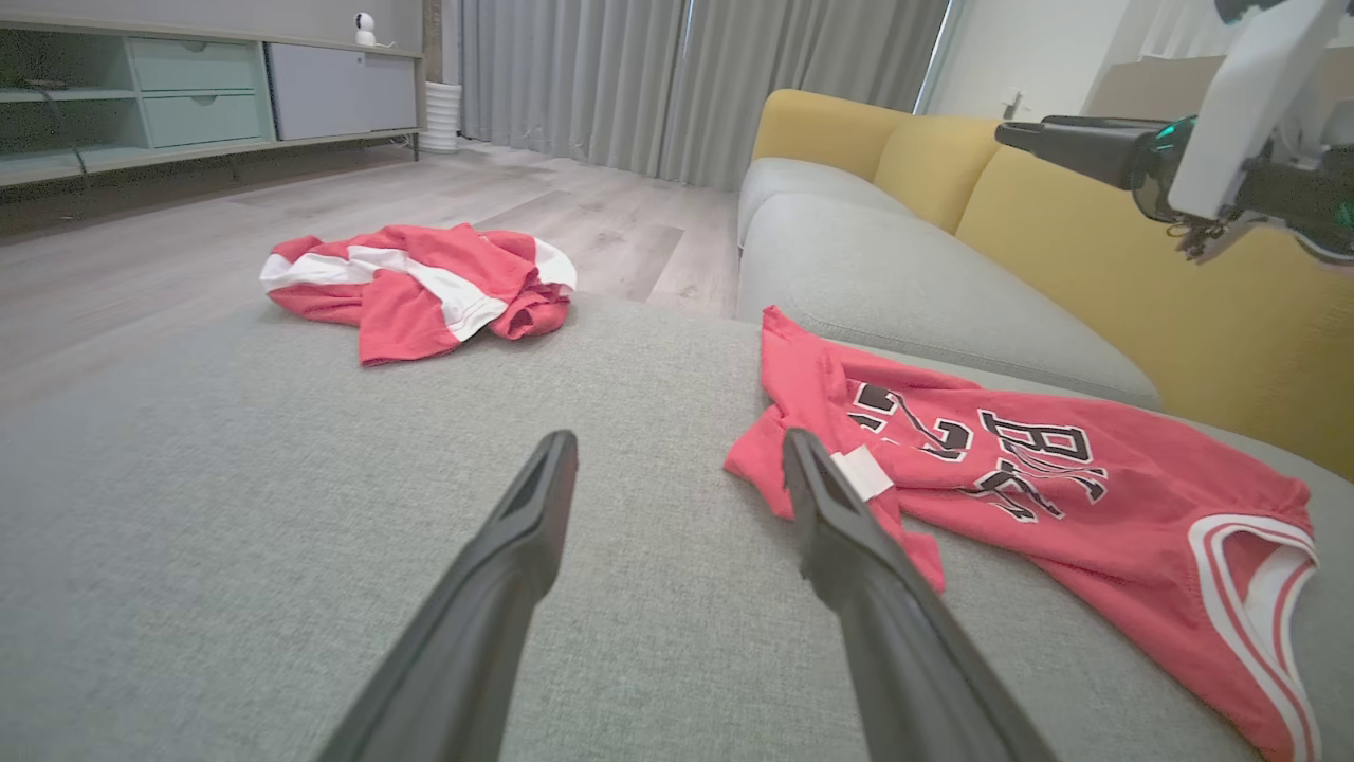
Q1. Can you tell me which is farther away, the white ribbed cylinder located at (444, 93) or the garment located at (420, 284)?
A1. the white ribbed cylinder

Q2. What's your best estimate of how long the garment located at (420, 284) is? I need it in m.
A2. about 0.21 meters

